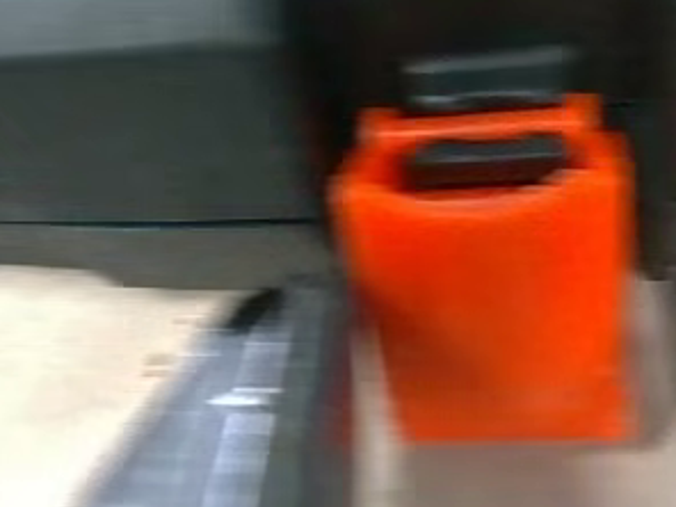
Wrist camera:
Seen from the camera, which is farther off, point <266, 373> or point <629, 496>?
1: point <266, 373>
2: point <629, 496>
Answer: 2
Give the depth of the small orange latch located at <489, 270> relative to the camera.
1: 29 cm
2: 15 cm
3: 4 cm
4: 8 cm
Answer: 4
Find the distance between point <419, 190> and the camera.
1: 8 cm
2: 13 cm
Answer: 1
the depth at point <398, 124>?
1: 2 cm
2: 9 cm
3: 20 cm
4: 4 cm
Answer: 2
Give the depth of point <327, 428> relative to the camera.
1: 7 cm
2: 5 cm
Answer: 1
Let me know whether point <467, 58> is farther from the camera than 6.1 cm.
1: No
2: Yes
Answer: 2
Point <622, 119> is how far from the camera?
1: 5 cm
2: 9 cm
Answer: 2
